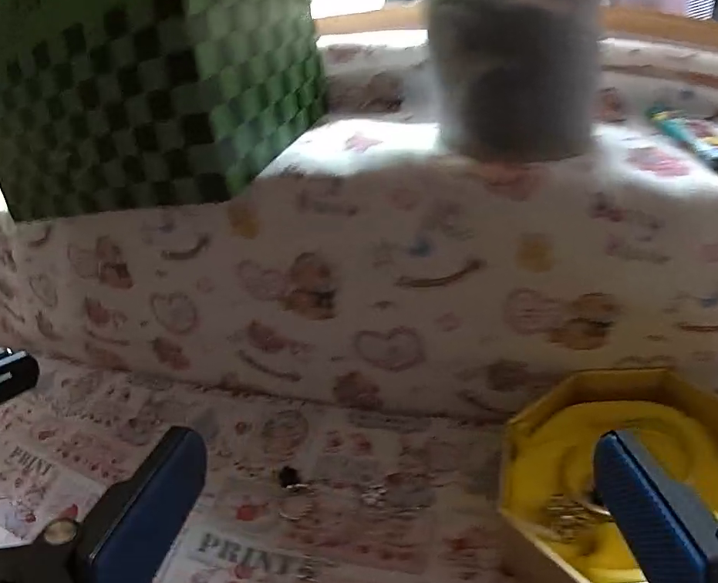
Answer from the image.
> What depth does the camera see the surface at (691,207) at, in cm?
15.1
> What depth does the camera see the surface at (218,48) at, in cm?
16.6
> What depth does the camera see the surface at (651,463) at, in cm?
8.1
